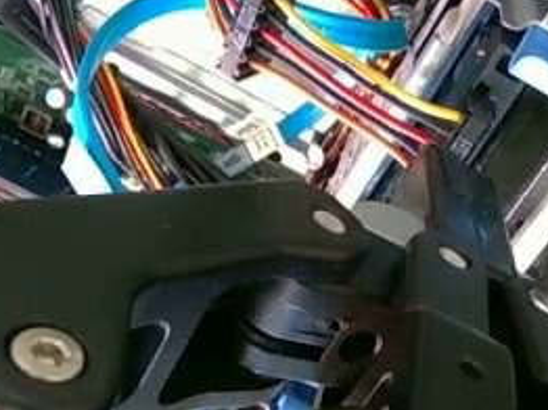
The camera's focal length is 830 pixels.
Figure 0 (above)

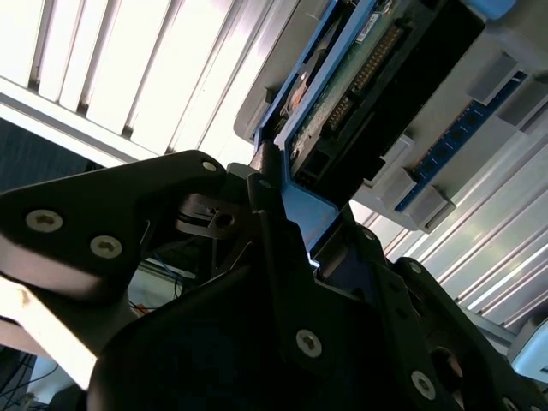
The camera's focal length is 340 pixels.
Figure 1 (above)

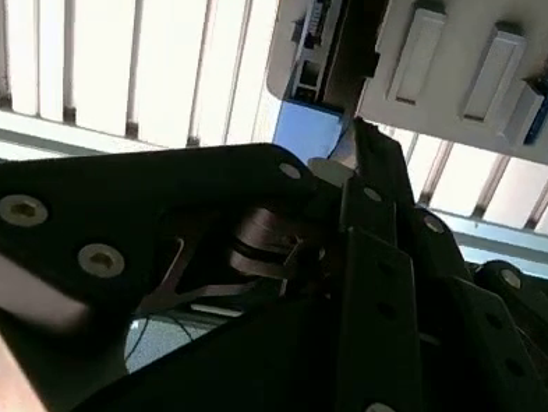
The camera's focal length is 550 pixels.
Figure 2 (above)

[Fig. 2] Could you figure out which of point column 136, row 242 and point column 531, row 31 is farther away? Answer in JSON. {"result": "point column 531, row 31"}
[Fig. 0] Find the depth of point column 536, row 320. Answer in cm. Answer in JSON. {"result_cm": 11.5}
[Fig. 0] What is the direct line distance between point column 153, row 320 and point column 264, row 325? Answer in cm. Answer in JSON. {"result_cm": 2.2}
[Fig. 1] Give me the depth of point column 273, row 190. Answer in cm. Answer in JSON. {"result_cm": 11.6}
